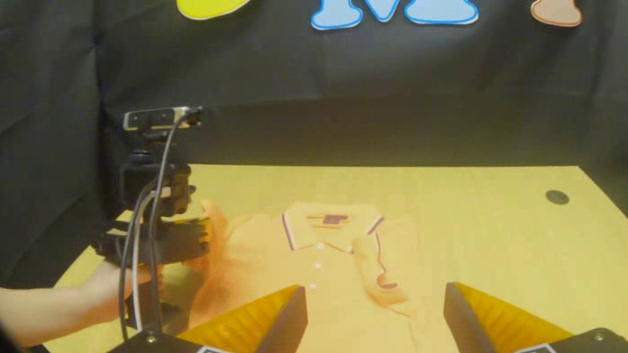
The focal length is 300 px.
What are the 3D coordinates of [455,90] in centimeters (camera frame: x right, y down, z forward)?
(29.3, -20.8, 53.0)

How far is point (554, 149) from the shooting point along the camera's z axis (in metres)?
0.511

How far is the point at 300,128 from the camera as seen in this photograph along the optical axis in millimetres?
671

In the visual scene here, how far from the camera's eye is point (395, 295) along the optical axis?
12.16 inches

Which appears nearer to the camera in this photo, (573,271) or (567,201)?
(573,271)

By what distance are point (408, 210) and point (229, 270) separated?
32.9cm

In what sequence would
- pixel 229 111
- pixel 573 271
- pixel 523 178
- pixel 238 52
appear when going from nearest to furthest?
1. pixel 573 271
2. pixel 523 178
3. pixel 238 52
4. pixel 229 111

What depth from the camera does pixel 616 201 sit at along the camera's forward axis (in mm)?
470

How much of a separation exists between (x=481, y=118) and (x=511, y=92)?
0.099 m

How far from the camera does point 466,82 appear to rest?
1.682 feet

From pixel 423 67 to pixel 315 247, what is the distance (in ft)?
1.480

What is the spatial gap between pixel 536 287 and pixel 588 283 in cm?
9.5

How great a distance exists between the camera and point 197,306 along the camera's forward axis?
0.349 meters

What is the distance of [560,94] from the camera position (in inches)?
17.44

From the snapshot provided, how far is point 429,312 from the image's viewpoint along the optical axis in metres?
0.300

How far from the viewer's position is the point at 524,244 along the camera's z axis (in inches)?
13.93

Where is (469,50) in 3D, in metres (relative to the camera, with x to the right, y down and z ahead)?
(0.309, -0.298, 0.477)

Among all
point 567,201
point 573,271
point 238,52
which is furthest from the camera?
point 238,52

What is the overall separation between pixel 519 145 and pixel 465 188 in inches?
8.08

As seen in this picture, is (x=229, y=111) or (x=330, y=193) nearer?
(x=330, y=193)

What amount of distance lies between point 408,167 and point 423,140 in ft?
0.254

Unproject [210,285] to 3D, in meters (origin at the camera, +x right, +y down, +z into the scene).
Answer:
(-0.164, 0.183, 0.388)
